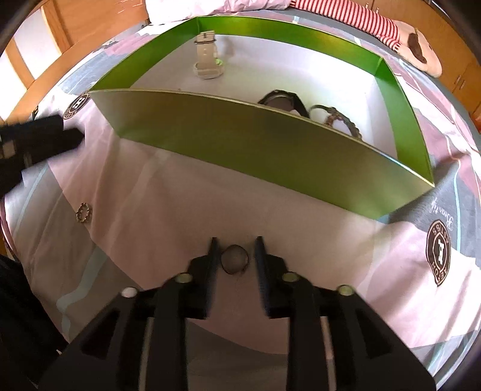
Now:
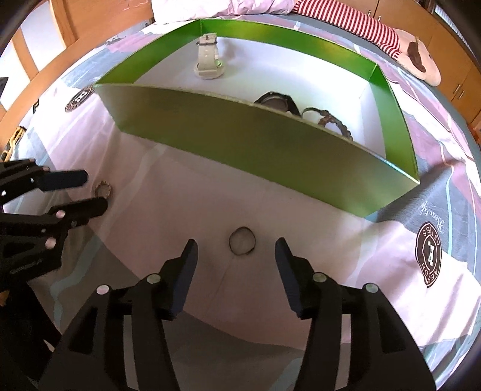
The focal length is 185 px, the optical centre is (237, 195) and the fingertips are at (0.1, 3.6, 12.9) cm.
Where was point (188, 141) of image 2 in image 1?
[191, 147]
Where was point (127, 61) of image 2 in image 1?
[123, 64]
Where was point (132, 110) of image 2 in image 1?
[130, 116]
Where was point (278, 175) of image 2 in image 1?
[287, 179]
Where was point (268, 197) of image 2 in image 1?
[279, 202]
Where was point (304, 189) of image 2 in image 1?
[315, 194]
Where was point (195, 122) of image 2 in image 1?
[197, 128]
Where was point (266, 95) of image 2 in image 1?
[271, 93]
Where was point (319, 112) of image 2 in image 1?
[326, 110]
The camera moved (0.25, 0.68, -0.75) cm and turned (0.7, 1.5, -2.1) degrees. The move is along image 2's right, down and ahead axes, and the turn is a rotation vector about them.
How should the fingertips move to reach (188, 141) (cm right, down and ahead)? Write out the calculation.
In image 1: (191, 147)
Lens distortion: small
Without the rotation = (191, 147) rotated by (-0.7, -1.5, 2.1) degrees = (188, 147)
Disparity in y = 147 - 141 = 6 px, too small to triangulate
Estimated depth ≈ 14.5 cm
Right of the camera ≈ -4.1 cm
Down from the camera ≈ -4.5 cm
Offset = (right, down, depth) - fingertips = (-4.1, -4.5, 14.5) - (0.1, 3.6, 12.9) = (-4.2, -8.1, 1.6) cm
If I closed now, would that point be between the fingertips? no
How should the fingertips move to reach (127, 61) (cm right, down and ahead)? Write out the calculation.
In image 1: (123, 64)
Lens distortion: too large to triangulate
Estimated depth ≈ 13.0 cm
Right of the camera ≈ -11.7 cm
Down from the camera ≈ -14.2 cm
Offset = (right, down, depth) - fingertips = (-11.7, -14.2, 13.0) - (0.1, 3.6, 12.9) = (-11.8, -17.8, 0.1) cm
If I closed now, would that point be between the fingertips? no
